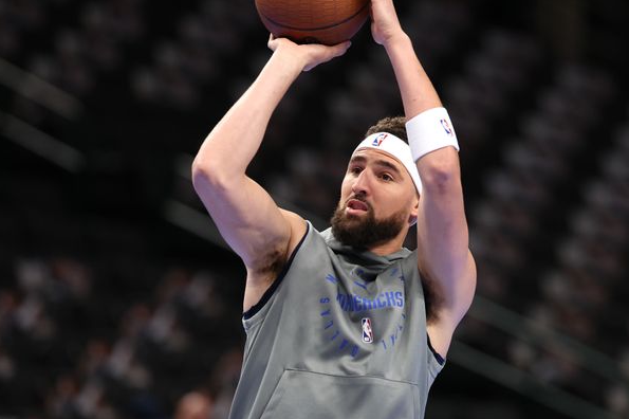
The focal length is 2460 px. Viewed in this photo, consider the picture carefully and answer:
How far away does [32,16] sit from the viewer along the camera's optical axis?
79.6 feet

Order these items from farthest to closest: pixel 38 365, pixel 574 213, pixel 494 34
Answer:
pixel 494 34 → pixel 574 213 → pixel 38 365

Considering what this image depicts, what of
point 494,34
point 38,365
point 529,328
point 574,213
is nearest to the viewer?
point 38,365

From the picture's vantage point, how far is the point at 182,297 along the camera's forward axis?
20927 millimetres

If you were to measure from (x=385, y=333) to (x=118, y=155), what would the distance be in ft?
55.4

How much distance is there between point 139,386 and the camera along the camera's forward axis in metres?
18.4

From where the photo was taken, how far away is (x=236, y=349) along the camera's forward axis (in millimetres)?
20007

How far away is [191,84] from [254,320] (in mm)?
19594

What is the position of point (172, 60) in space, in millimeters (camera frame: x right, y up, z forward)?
(-1465, 1536, 25477)

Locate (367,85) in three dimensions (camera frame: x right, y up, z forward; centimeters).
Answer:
(59, 139, 2751)

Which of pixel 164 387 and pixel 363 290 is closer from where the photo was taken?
pixel 363 290

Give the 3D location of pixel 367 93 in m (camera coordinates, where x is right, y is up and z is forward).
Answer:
(0.59, 1.28, 27.26)

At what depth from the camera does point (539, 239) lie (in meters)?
25.4

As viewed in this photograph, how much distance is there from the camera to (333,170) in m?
24.1

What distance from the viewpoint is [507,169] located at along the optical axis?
26965 millimetres

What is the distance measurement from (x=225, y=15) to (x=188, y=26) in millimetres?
1083

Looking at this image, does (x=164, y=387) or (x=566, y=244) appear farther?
(x=566, y=244)

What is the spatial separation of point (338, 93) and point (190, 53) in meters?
1.96

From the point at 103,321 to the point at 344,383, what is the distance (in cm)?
1428

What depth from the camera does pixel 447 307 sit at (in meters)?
6.20

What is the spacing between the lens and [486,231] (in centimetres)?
2477

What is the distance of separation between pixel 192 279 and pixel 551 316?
3916 mm

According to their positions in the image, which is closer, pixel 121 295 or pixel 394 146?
pixel 394 146
